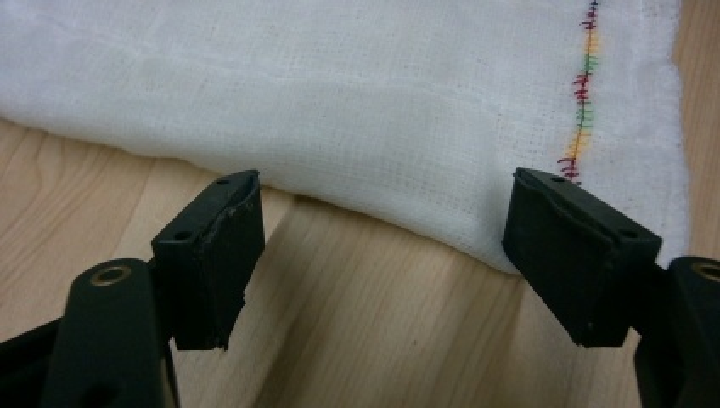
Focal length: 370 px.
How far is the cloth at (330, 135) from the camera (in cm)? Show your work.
Actual size ≈ 18.9 cm
Edges: (65, 135), (680, 135)
Size in pixels = 680 - 65 = 615 px
Distance from the camera = focal length × actual size / size in pixels = 370 × 18.9 / 615 = 11.4 cm
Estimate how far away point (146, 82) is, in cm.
11.7
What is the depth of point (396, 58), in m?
0.12
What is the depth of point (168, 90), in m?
0.12
